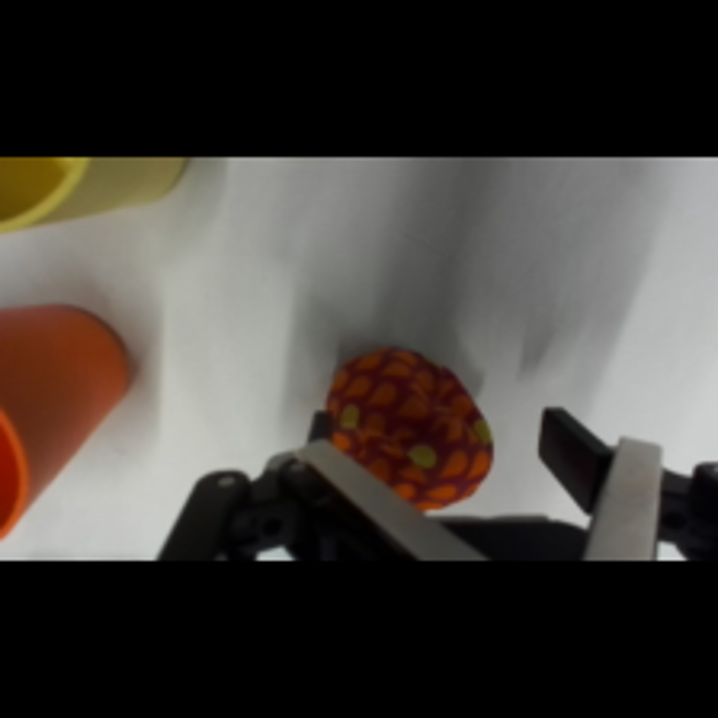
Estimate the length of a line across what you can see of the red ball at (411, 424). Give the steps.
True span ≈ 7.1 cm
Opposite edges: (339, 369), (482, 478)
Span in the image = √((482 − 339)² + (478 − 369)²) = 180 px
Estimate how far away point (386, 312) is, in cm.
17.8
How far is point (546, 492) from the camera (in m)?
0.210
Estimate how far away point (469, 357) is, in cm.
18.6
